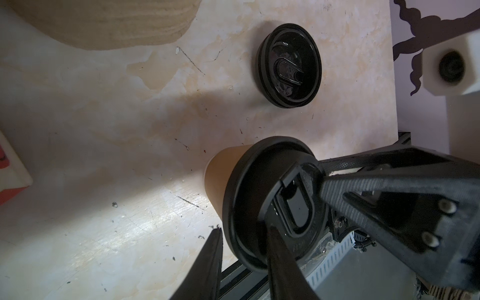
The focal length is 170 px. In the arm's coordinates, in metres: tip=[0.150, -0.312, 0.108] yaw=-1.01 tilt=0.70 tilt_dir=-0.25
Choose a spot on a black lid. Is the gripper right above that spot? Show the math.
Black lid: pixel (249, 186)
Going straight down, the gripper lands at: (240, 237)
Error right in the image ≈ 0.006 m
Error up in the image ≈ 0.027 m
Image right, in the arm's axes = (cos(yaw), sin(yaw)) = (cos(-1.01), sin(-1.01)) = (0.532, -0.847)
Image up, in the arm's axes = (-sin(yaw), cos(yaw)) = (0.847, 0.532)
Move = error right * image right + error up * image up = 0.006 * (0.532, -0.847) + 0.027 * (0.847, 0.532) = (0.026, 0.009) m
Goal = tip + move = (0.150, -0.312) + (0.026, 0.009) = (0.176, -0.303) m
Distance to move = sqrt(0.026^2 + 0.009^2) = 0.028 m
Lined up (within 0.02 m)? 0.028 >= 0.02, so no
